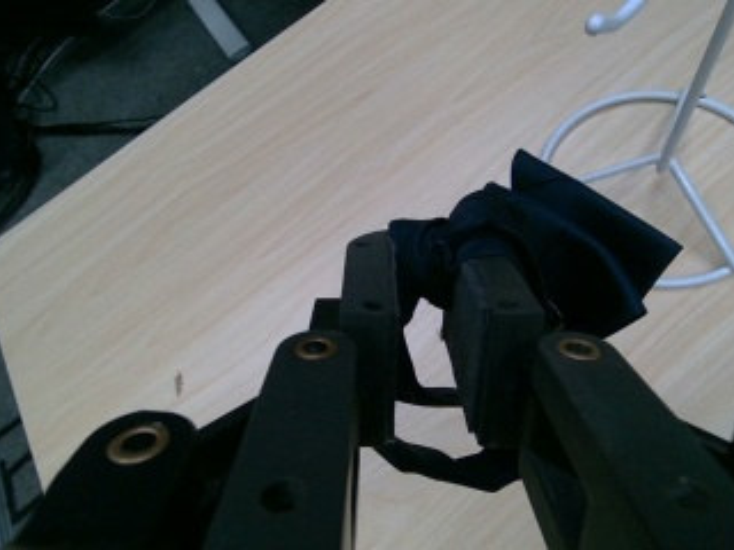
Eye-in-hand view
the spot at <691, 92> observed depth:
22 centimetres
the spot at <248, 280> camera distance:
35 centimetres
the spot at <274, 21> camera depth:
132 centimetres
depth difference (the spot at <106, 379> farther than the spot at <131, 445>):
28 centimetres
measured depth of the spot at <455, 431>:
27 centimetres
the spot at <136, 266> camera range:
38 centimetres
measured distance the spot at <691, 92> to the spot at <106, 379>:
38 centimetres
